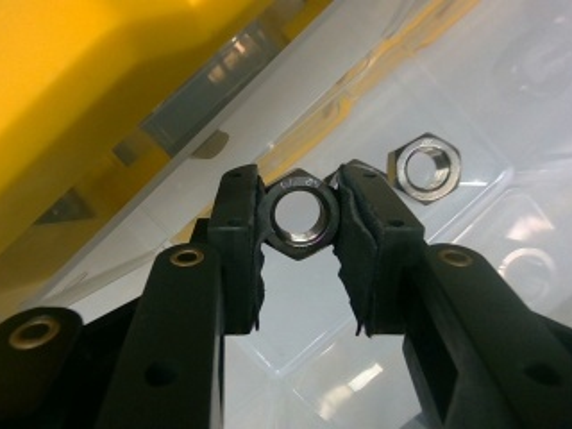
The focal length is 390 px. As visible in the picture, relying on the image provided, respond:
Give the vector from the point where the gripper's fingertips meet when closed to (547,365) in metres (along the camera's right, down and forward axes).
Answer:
(0.030, 0.014, -0.059)

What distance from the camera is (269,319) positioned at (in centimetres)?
36.0

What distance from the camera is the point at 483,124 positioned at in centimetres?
35.1

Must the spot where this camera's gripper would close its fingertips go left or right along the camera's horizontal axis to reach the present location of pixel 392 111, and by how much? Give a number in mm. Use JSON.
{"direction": "right", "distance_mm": 89}

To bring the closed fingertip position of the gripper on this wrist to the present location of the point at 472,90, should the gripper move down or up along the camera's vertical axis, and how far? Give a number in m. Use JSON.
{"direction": "up", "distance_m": 0.117}

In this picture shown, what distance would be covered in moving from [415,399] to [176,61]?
39.0cm

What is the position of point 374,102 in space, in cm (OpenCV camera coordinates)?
(7.9, -10.0, 35.1)

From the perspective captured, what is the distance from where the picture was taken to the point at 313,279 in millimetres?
358

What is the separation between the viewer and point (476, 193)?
354 mm

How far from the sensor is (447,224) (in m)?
0.355

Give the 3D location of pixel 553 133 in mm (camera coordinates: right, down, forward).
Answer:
(237, -72, 351)

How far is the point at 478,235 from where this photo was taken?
1.165 ft

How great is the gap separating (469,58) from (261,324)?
0.304 metres

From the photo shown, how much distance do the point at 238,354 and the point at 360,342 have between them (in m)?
0.114

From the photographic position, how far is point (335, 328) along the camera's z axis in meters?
0.360

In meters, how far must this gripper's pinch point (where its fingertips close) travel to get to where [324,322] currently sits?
0.266

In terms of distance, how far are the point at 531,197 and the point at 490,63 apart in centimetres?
12.5

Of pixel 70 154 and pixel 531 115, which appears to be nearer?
pixel 70 154

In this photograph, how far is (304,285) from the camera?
1.176 ft

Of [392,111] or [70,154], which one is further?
[392,111]

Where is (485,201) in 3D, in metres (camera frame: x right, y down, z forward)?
(0.179, -0.012, 0.354)

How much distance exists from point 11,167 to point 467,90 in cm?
37.7

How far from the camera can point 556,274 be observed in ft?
1.167

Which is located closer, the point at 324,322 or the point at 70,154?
the point at 70,154

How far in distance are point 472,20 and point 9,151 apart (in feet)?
1.305
